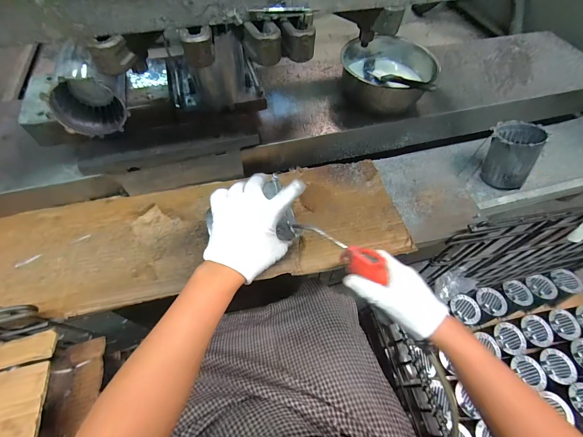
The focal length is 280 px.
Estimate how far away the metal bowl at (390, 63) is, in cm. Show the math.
Endpoints: (342, 71), (440, 71)
Physical span ≈ 20.4 cm
Span in the image = 440 - 342 = 98 px
Distance from the camera = focal length * physical span / span in the image = 280 * 20.4 / 98 = 58.3 cm
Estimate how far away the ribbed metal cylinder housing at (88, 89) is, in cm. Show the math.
Endpoints: (80, 45), (80, 134)
Physical span ≈ 13.6 cm
Span in the image = 134 - 45 = 89 px
Distance from the camera = focal length * physical span / span in the image = 280 * 13.6 / 89 = 42.8 cm
